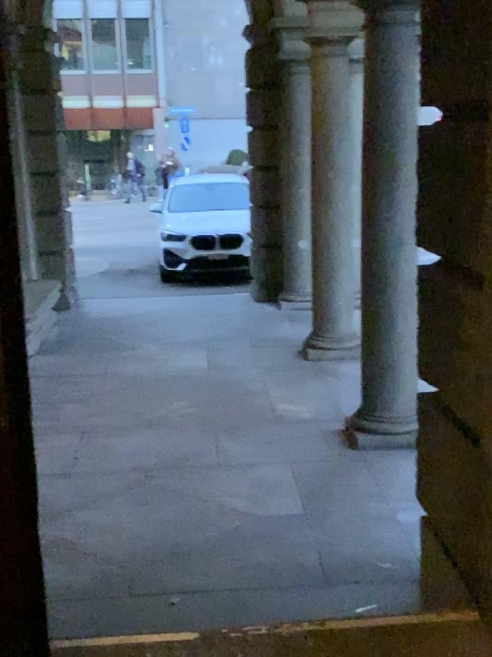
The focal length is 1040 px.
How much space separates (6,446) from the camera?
2.19m

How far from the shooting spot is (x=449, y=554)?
3.83 m

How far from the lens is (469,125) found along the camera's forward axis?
123 inches

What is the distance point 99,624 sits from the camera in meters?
4.58
